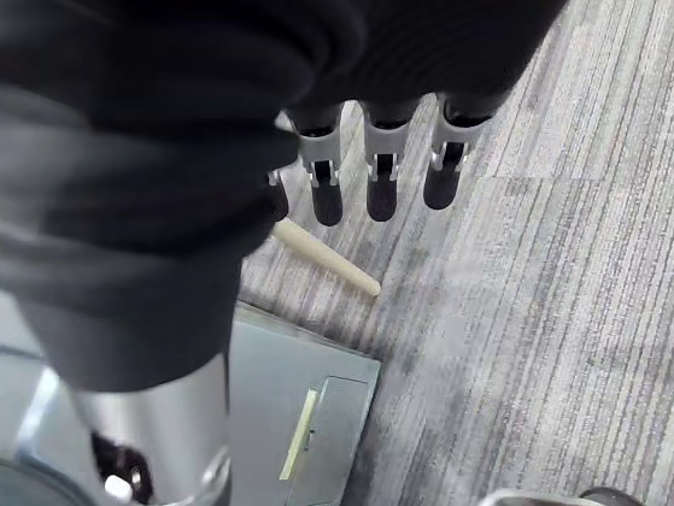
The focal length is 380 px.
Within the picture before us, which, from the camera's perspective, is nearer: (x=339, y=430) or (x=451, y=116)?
(x=451, y=116)

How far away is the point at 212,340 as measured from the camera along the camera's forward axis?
0.229 feet

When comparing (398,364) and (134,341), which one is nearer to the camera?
(134,341)

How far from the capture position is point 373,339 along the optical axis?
541mm

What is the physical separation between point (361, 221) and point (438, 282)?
18.2 centimetres

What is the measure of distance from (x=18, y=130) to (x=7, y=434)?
0.270 meters

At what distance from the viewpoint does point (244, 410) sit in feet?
1.135

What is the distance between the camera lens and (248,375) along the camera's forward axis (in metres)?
0.349

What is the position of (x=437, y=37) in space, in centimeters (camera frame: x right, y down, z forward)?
(1.8, -3.9, 7.3)

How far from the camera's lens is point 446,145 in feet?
0.485

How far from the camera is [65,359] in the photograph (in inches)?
2.40

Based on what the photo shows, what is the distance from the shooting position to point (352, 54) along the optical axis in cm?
6.6

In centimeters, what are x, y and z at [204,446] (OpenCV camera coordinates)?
(-2.9, 4.2, 8.0)

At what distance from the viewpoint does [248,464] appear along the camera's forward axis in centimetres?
35.0

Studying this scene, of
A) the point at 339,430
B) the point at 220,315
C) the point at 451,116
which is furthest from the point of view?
the point at 339,430

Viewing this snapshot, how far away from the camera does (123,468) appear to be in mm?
74

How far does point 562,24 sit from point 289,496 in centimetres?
72.1

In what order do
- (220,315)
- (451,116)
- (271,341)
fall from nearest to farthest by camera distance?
(220,315) → (451,116) → (271,341)

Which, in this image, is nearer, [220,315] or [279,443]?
[220,315]

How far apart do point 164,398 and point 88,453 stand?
246mm

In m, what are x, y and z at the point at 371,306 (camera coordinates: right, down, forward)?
(0.052, 0.081, 0.563)

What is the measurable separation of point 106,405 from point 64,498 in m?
0.254
